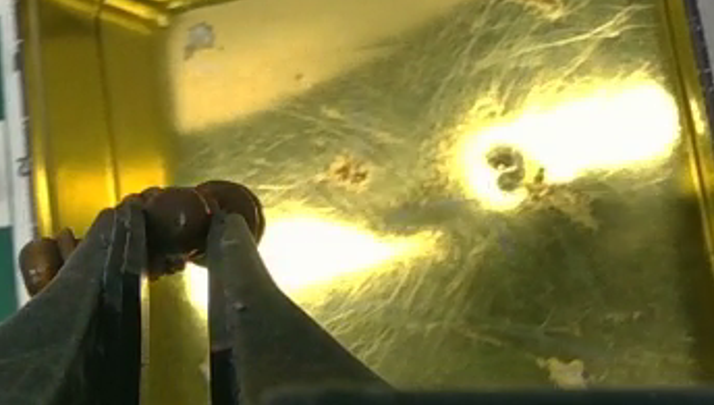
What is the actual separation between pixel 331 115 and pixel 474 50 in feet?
0.15

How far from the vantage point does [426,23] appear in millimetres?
266

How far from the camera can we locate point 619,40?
0.25m

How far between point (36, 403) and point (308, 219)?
204 millimetres

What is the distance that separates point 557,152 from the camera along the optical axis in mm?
258

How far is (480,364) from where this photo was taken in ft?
0.87

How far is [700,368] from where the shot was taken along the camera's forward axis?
9.81 inches

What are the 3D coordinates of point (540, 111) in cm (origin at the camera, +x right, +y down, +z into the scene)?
(5.0, -2.6, 25.9)

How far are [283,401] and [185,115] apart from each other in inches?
10.09

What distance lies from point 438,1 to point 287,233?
0.08 m

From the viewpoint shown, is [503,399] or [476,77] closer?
[503,399]

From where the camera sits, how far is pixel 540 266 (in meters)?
0.26

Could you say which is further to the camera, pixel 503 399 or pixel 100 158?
pixel 100 158

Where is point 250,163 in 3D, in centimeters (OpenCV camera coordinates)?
(-3.4, -1.2, 27.8)

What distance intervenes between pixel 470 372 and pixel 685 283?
6.1 centimetres

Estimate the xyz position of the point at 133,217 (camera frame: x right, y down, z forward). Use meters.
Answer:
(-0.034, 0.002, 0.135)

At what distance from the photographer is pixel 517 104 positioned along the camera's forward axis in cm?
26.0

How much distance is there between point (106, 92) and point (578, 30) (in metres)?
0.14

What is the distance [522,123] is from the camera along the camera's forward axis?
26.0cm

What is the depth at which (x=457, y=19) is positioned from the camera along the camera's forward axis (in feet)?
0.86
